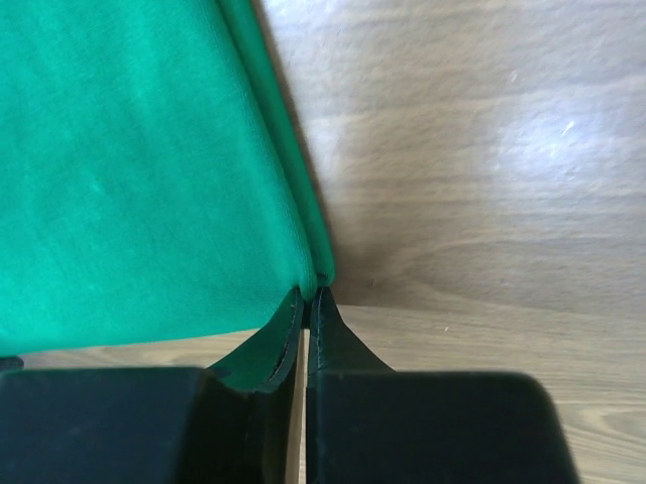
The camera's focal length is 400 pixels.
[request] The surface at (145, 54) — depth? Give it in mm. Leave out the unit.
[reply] 111
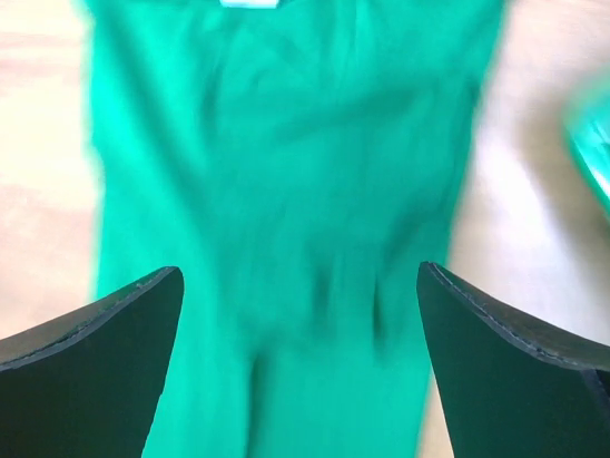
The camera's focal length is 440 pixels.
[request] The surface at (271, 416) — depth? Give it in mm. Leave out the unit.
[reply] 272
